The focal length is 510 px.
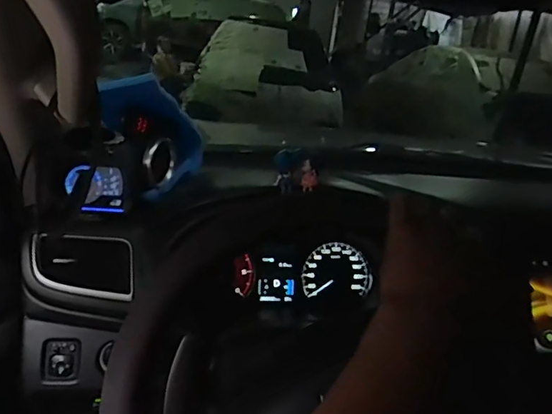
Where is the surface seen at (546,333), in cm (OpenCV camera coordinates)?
(31.9, 15.0, 61.7)

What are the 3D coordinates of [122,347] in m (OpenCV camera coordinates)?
(-0.124, 0.113, 0.403)

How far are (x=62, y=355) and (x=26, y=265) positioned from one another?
0.371ft

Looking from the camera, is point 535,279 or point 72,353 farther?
point 535,279

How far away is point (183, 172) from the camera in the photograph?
27.52 inches

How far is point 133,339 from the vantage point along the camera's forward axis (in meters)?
0.402

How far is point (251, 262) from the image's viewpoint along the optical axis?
0.697 metres

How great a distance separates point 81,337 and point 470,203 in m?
0.649

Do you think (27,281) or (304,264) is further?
(304,264)

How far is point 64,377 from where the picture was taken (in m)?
0.570

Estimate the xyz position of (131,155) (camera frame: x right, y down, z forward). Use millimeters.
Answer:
(-181, -64, 628)

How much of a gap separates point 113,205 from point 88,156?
70mm

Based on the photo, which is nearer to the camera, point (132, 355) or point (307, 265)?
point (132, 355)

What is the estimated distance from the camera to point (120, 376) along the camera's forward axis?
15.55 inches

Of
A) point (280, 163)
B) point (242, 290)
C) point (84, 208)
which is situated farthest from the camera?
point (242, 290)

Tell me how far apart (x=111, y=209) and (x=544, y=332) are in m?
0.541

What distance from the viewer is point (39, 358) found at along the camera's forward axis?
568mm

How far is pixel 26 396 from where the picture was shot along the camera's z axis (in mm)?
552

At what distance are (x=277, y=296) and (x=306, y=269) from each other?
5.6 cm

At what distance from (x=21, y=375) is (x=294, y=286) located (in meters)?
0.357

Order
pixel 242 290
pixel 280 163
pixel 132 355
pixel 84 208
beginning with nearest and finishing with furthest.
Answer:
1. pixel 132 355
2. pixel 280 163
3. pixel 84 208
4. pixel 242 290

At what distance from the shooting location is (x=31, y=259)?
0.582 m

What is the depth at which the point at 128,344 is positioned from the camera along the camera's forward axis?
0.400 m
